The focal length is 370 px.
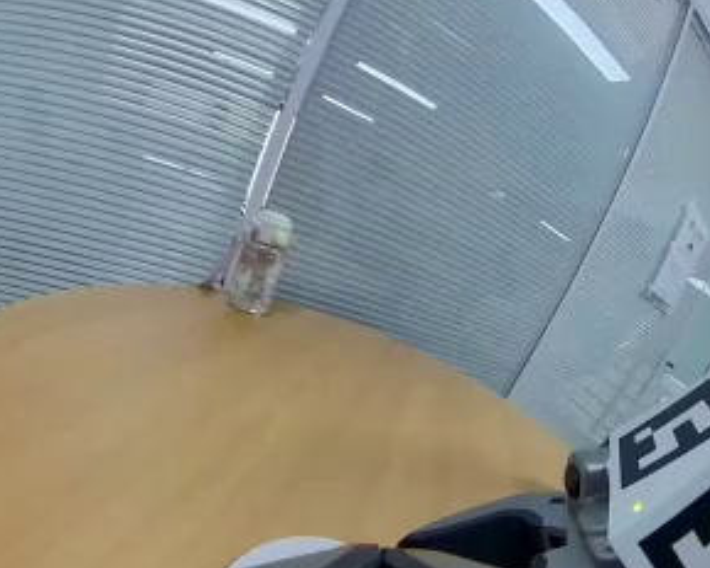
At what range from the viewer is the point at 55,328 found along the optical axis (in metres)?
0.37

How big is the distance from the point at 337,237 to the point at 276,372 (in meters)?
0.50

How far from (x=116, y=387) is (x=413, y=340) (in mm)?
846

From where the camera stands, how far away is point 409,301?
1.02 metres

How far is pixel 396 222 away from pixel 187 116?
1.746ft

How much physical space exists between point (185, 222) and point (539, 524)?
85.4cm

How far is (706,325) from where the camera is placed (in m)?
1.70

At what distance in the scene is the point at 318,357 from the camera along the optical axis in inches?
22.44

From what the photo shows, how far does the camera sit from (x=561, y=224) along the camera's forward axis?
1.11 meters

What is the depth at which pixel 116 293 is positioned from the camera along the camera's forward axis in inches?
20.58

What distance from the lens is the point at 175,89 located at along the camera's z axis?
0.73m

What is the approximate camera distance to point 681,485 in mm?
72

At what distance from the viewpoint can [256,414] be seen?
0.37 meters

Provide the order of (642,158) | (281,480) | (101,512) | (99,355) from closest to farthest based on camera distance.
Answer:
(101,512) < (281,480) < (99,355) < (642,158)

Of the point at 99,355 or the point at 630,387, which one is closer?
the point at 99,355

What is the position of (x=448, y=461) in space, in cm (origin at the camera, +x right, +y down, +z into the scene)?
(11.4, 21.2, 40.3)

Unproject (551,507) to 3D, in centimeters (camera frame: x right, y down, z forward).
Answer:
(10.6, 11.6, 15.8)

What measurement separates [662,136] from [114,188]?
1727 mm

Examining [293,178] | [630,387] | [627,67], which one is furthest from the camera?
[630,387]

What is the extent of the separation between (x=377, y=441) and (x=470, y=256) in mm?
758

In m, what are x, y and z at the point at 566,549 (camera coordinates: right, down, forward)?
(0.092, 0.110, 0.117)

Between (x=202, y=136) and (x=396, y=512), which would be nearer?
(x=396, y=512)

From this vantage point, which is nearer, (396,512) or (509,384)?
(396,512)
